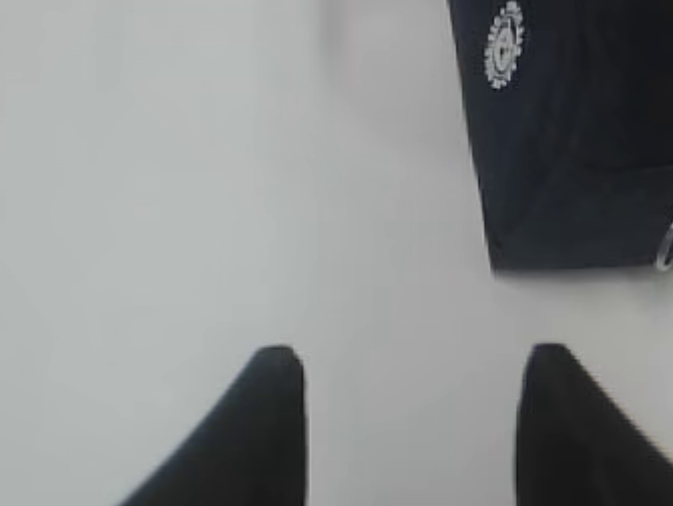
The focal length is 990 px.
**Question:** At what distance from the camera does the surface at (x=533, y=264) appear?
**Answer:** roughly 388 mm

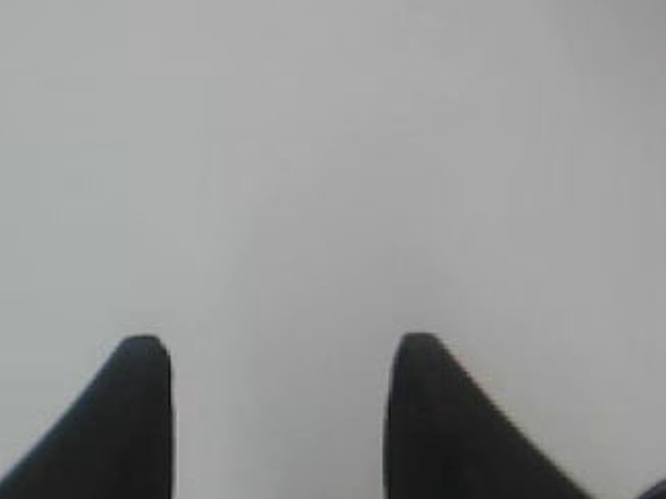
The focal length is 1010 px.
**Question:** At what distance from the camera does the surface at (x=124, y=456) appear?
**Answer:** roughly 90 mm

